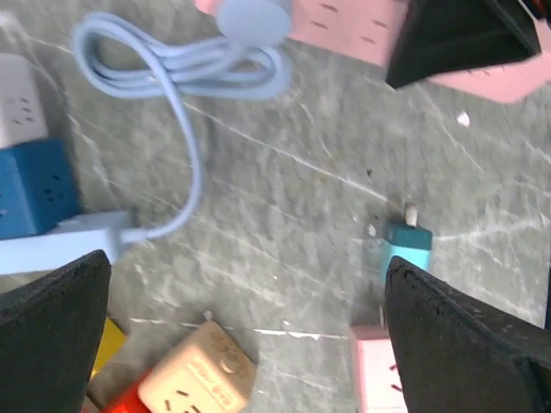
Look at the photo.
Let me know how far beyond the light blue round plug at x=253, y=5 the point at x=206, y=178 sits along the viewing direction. by 142 mm
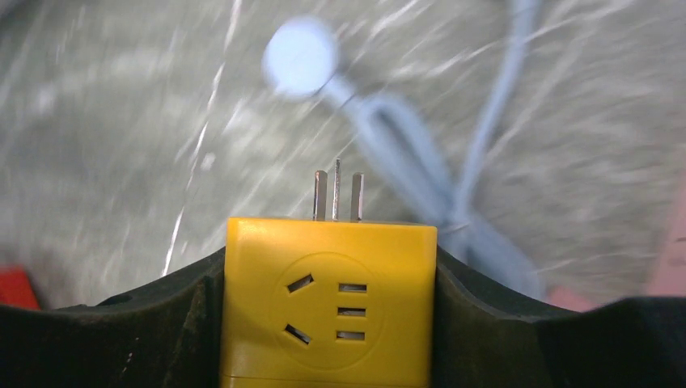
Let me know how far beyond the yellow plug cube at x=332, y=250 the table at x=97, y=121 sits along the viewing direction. by 140 mm
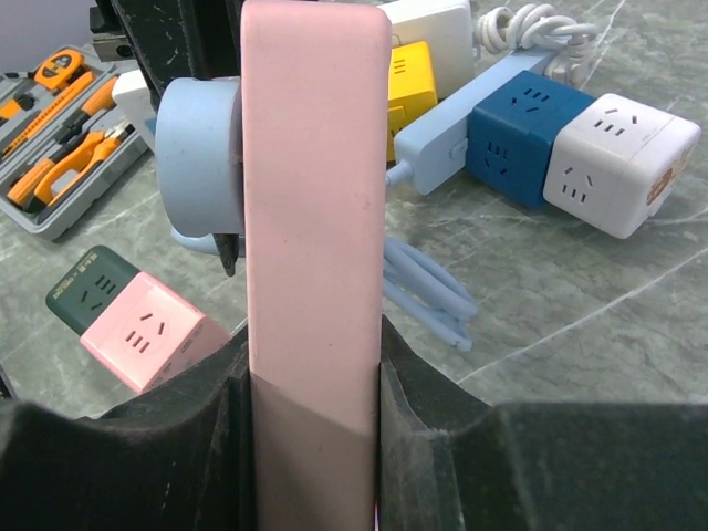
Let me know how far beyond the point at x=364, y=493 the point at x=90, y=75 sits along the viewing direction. by 430 mm
